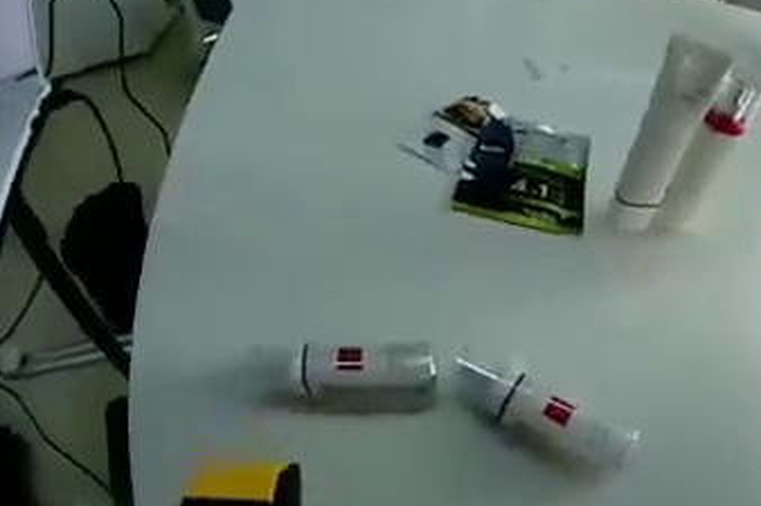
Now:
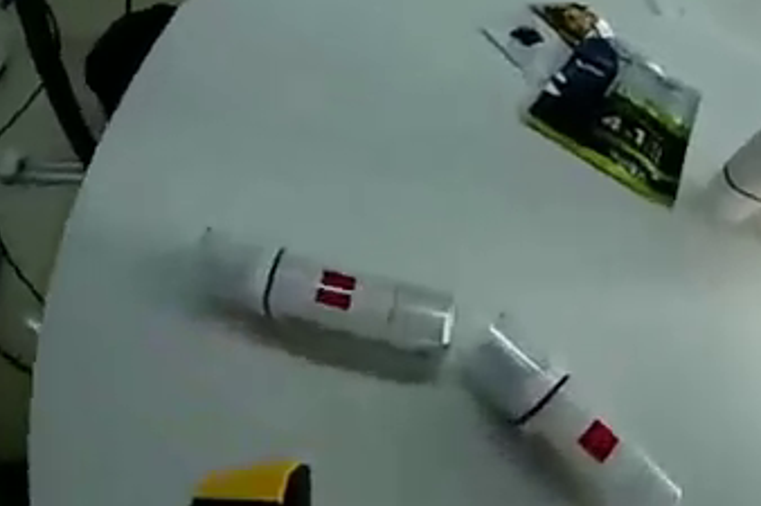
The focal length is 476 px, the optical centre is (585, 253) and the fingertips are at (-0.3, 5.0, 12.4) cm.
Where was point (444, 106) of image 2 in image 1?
[388, 214]
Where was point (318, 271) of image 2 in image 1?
[335, 351]
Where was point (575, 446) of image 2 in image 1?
[544, 421]
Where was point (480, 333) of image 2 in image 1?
[453, 364]
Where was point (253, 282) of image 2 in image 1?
[292, 372]
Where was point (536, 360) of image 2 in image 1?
[495, 372]
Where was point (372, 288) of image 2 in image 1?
[373, 354]
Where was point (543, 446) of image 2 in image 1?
[523, 429]
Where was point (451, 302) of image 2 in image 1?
[429, 347]
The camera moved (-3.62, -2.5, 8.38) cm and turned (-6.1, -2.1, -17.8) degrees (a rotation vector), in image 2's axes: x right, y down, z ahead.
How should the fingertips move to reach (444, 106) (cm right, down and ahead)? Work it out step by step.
In image 1: (388, 214)
Lens distortion: too large to triangulate
Depth by eye ≈ 28.3 cm
Right of the camera ≈ -9.0 cm
Down from the camera ≈ -9.4 cm
Offset = (right, down, depth) - fingertips = (-9.0, -9.4, 28.3) - (-0.3, 5.0, 12.4) = (-8.7, -14.4, 15.9) cm
If I closed now, would that point be between the fingertips? no
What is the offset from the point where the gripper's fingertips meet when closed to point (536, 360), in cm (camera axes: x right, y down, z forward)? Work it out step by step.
In image 1: (495, 372)
Lens distortion: small
With the camera's turn undone = (495, 372) rotated by (6.1, 2.1, 17.8) degrees = (491, 290)
Shift in y = 290 - 360 = -70 px
Pixels from centre = 290 - 253 = 37 px
Depth = (focal length * move down - pixels from centre * move ahead) / shift = (476 * (-2.5) - 37 * 8.38) / (-70) = (-1190 - 310.06) / (-70) = -1500.06 / (-70) = 21.4 cm
Right of the camera = (x - centre x) * depth / focal length = (536 - 585) * 21.4 / 476 = -2.2 cm
Down from the camera = (y - centre y) * depth / focal length = (360 - 253) * 21.4 / 476 = 4.8 cm
Offset = (right, down, depth) - fingertips = (-2.2, 4.8, 21.4) - (-0.3, 5.0, 12.4) = (-1.9, -0.2, 9.0) cm
If I closed now, would that point be between the fingertips? no
